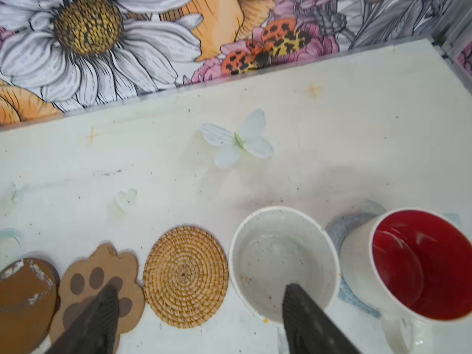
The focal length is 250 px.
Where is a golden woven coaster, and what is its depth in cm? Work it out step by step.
Pixel: (186, 271)
Edge pixels: (146, 263), (226, 290)
Size in the image = √((226 - 146)² + (290 - 263)²) = 84 px
Actual size ≈ 10.5 cm
Depth = focal length × actual size / size in the image = 250 × 10.5 / 84 = 31.2 cm
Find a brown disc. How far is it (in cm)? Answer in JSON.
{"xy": [17, 305], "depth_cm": 31.4}
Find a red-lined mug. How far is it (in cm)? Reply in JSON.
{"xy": [409, 259], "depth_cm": 26.7}
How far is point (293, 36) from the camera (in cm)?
40.8
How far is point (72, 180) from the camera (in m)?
0.397
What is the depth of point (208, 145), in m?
0.383
